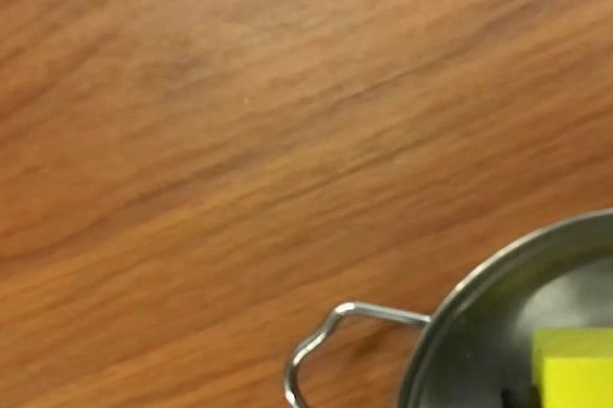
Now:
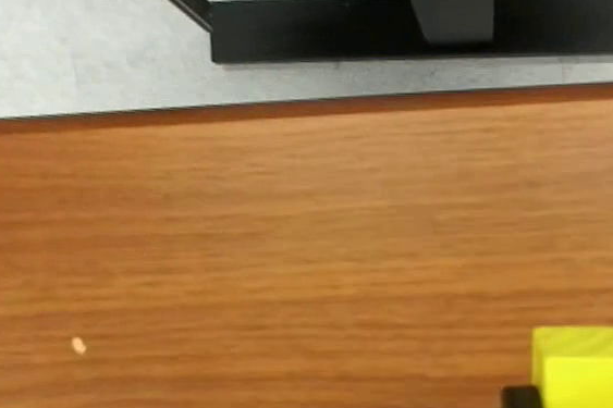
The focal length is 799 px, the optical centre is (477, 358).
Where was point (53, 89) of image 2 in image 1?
hidden
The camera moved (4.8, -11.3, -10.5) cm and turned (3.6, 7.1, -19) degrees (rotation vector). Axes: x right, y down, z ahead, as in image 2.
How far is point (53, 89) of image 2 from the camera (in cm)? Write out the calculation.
Match in image 1: hidden, so can't triangulate
Depth ≈ 101.6 cm
